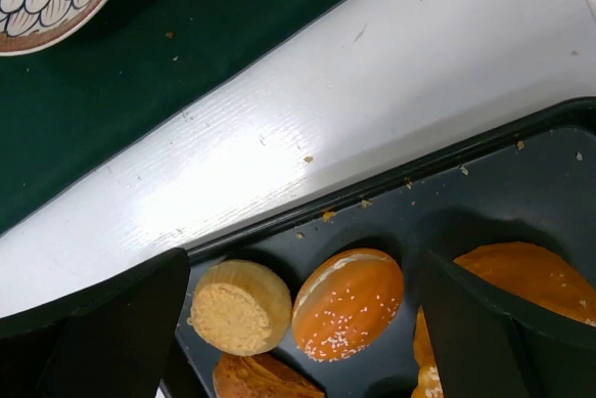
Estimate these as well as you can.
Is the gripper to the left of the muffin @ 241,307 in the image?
no
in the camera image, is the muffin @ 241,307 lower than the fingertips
Yes.
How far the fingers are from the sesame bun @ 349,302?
Distance is 9.0 centimetres.
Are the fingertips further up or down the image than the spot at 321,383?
The fingertips are further up in the image.
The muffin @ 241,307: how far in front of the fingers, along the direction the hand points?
3.0 centimetres.
